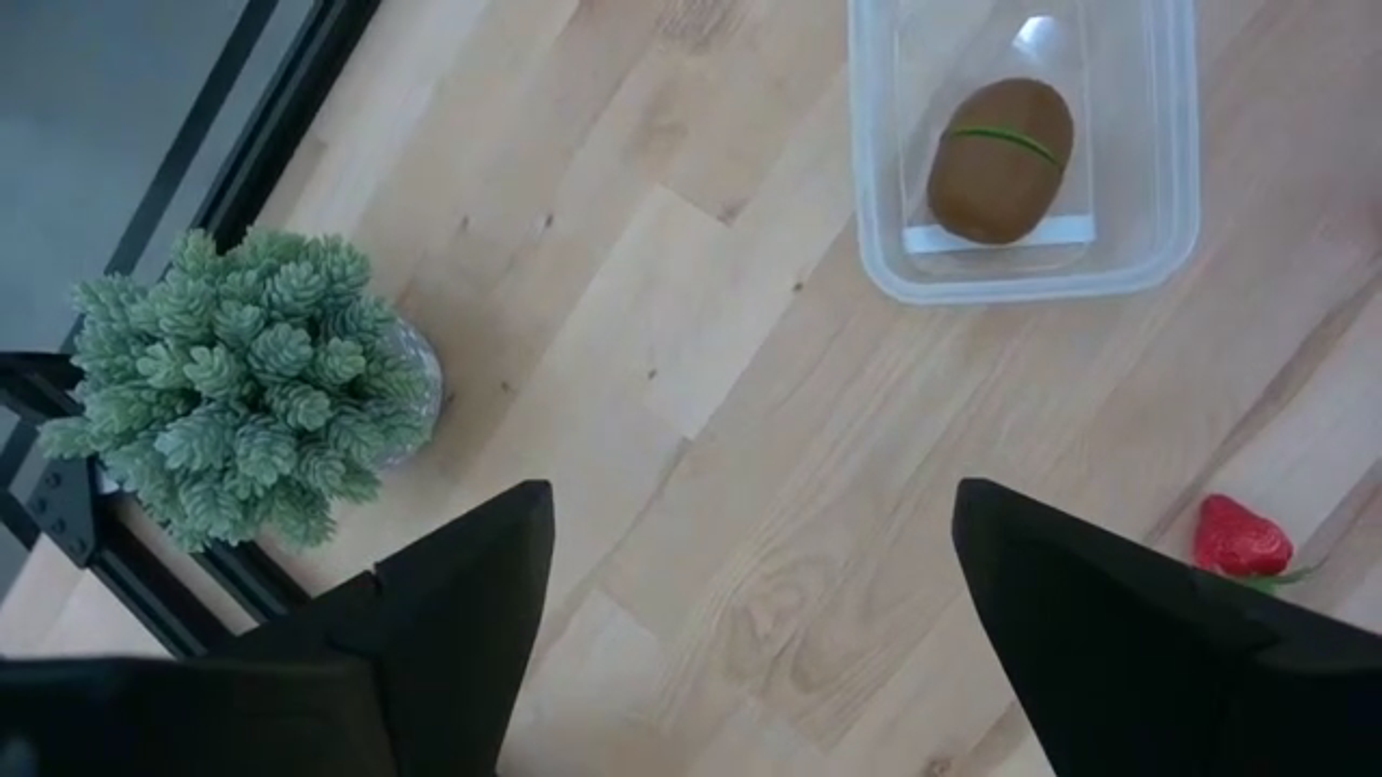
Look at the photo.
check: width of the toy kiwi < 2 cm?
no

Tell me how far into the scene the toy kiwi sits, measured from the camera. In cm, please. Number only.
27.2

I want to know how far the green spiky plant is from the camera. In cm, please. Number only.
27.9

